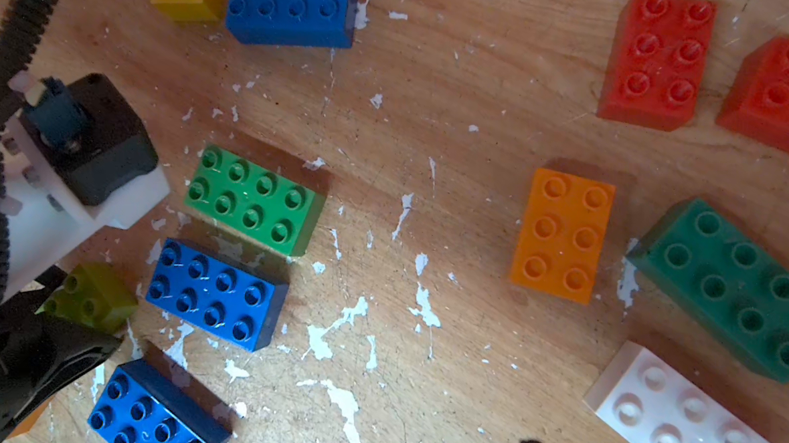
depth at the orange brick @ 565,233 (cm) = 18.8
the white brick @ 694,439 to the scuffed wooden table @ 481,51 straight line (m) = 0.177
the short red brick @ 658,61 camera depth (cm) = 19.0
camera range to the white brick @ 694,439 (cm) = 17.0
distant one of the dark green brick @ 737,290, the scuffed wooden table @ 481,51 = scuffed wooden table
